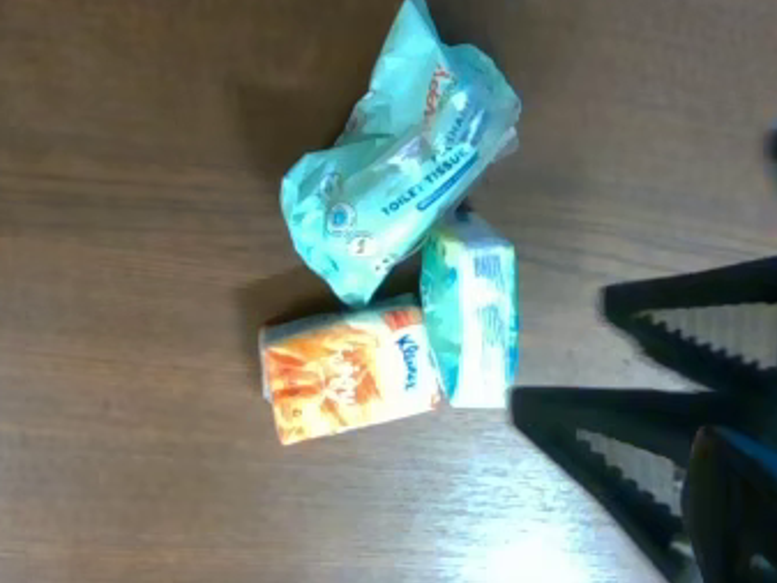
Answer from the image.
Query: Going from the bottom of the image toward the top, which do you get to later: the white-and-green tissue pack or the crumpled teal pouch?
1) the crumpled teal pouch
2) the white-and-green tissue pack
Result: 1
Query: With scissors working up from the picture's bottom, which of the white-and-green tissue pack or the crumpled teal pouch do they reach first?
1) the white-and-green tissue pack
2) the crumpled teal pouch
Result: 1
